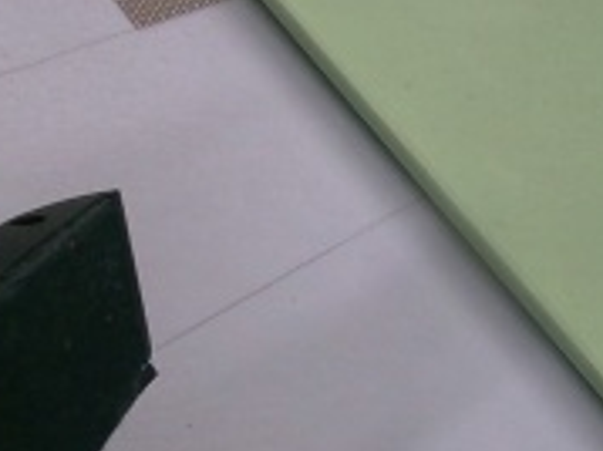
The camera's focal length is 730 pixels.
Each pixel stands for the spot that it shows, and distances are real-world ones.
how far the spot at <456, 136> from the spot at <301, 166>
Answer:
Looks like 5 cm.
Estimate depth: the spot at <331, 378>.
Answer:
18 cm from the camera.
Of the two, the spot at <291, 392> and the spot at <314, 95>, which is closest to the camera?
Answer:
The spot at <291, 392>, by the look of it.
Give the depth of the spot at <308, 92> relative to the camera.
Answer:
It's about 23 cm away.
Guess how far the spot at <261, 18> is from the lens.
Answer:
Roughly 24 cm from the viewpoint.
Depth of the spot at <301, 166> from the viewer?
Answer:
The spot at <301, 166> sits about 21 cm away.
